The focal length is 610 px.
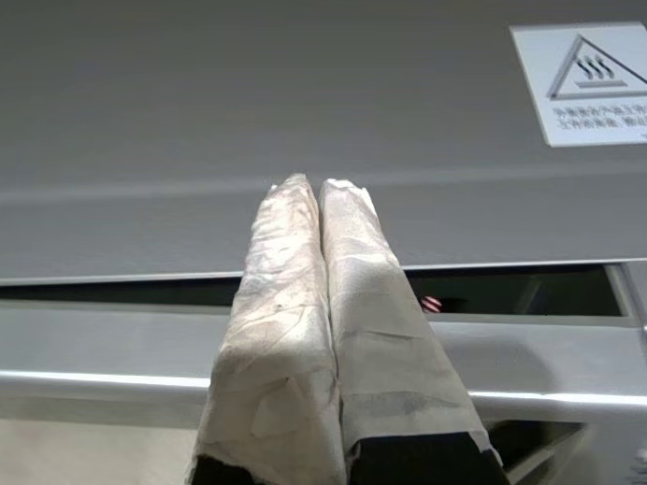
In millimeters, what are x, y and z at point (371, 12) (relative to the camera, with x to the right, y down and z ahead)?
(27, -135, 364)

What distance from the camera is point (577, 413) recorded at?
21.9cm

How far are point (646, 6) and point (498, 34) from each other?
0.269ft

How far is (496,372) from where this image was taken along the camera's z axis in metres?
0.219

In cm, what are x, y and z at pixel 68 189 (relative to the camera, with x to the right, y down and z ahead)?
(-11.9, -2.5, 27.4)

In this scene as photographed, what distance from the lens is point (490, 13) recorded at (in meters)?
0.360

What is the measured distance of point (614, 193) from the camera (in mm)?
273

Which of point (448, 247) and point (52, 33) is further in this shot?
point (52, 33)

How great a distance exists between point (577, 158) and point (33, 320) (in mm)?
243

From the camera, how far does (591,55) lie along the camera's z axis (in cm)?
33.2

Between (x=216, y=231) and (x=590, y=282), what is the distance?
0.149 m

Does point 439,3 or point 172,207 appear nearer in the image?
point 172,207

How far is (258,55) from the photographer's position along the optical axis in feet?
1.118

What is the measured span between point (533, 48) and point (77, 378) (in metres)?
0.278

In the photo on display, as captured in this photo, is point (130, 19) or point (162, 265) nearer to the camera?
point (162, 265)

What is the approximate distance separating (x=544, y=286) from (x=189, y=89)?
0.652ft

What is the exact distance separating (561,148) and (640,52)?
0.086 metres

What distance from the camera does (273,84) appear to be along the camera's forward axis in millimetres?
323

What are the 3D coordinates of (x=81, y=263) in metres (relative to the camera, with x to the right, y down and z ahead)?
(-0.102, 0.009, 0.249)

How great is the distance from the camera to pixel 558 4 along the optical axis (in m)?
0.362

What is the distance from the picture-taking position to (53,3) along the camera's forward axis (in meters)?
0.380
